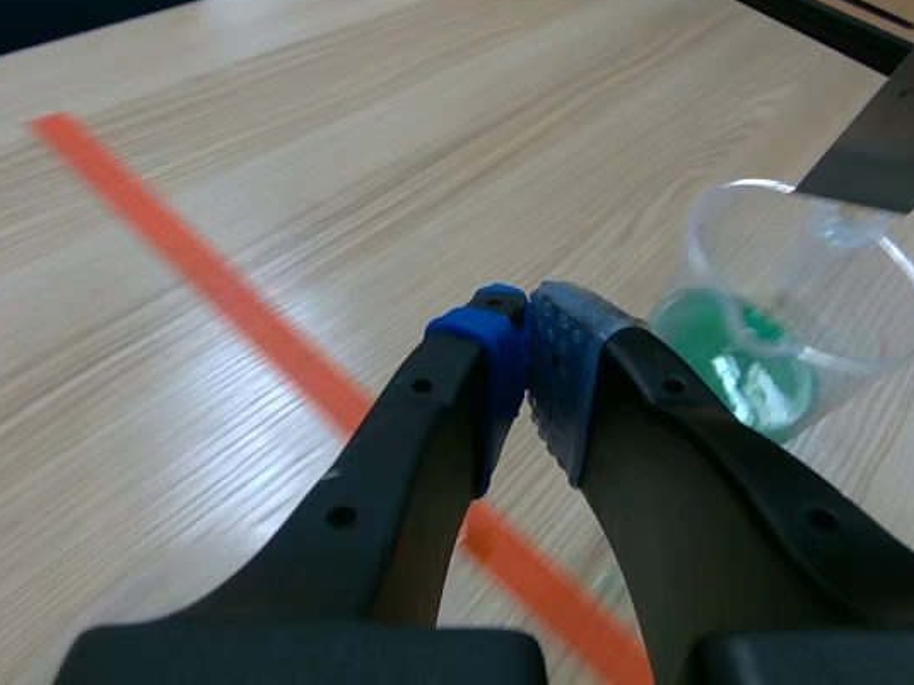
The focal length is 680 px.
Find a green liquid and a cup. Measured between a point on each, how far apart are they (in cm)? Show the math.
Green liquid: at (767, 390), depth ≈ 23.6 cm
Cup: at (795, 304), depth ≈ 29.7 cm
Gap across the image ≈ 4.8 cm
Depth gap = 29.7 - 23.6 = 6.1 cm
Total distance = √(gap across the image² + depth gap²) = √(4.8² + 6.1²) = 7.8 cm
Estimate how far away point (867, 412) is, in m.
0.315
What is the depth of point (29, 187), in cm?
31.4
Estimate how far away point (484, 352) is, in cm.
10.6
